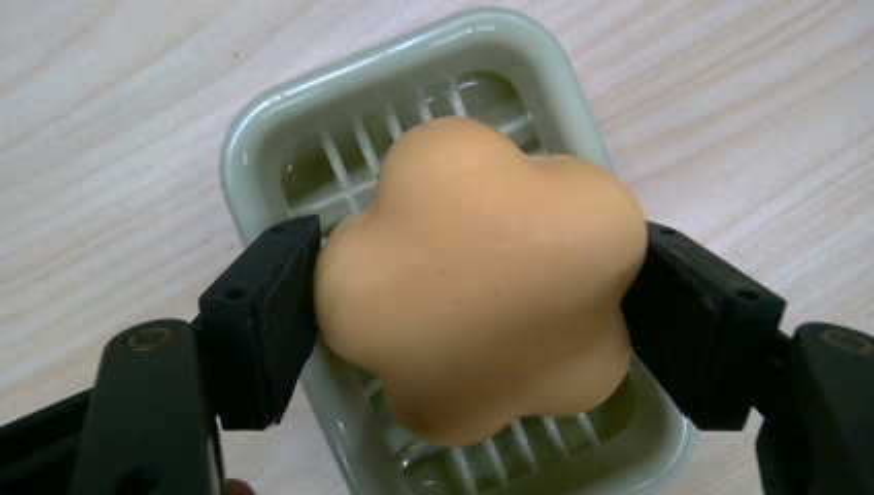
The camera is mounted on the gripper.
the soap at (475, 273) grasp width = 6.2 cm
